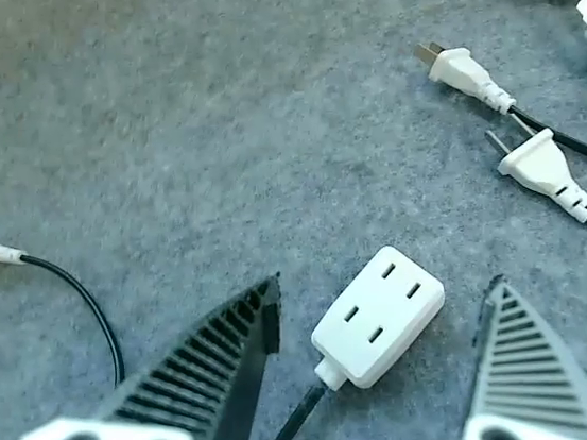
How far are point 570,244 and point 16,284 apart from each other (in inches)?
10.33

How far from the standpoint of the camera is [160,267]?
23.4 centimetres

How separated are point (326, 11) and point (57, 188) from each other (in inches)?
6.95

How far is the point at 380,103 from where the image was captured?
23.3 centimetres

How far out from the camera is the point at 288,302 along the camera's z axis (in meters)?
0.212

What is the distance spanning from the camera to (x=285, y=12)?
0.269m

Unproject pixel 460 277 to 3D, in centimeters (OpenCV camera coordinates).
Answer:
(6.8, 2.4, 19.6)

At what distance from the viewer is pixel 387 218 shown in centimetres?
21.3

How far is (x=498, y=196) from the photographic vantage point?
203 mm

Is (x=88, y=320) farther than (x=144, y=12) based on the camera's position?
No

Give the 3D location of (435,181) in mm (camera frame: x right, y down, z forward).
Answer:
(63, -17, 213)

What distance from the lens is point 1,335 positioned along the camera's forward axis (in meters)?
0.245

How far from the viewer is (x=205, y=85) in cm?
26.6

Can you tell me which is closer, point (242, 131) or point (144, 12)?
point (242, 131)

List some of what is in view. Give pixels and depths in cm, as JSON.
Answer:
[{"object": "outlet socket", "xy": [379, 317], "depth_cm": 18.1}, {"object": "table", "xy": [175, 122], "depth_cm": 26.2}]

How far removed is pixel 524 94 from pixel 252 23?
0.150 m

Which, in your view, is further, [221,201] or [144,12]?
[144,12]

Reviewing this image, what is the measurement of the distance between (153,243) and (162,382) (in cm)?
15.6
